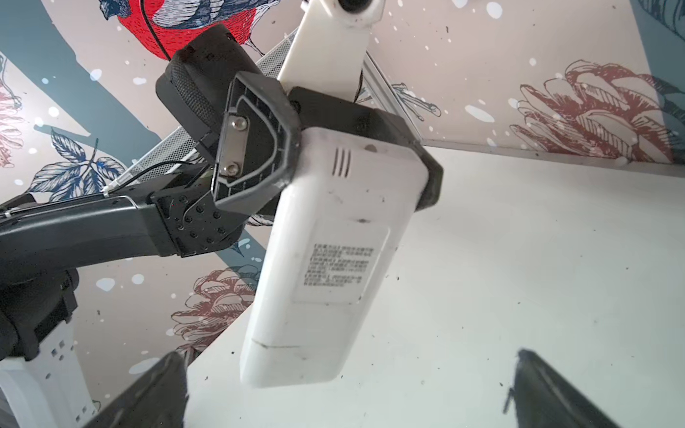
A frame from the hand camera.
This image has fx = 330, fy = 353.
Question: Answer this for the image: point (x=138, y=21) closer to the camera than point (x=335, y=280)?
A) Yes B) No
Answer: B) No

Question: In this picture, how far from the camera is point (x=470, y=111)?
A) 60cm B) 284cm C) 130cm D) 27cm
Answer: A) 60cm

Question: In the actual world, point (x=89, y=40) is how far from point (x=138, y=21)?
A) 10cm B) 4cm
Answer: A) 10cm

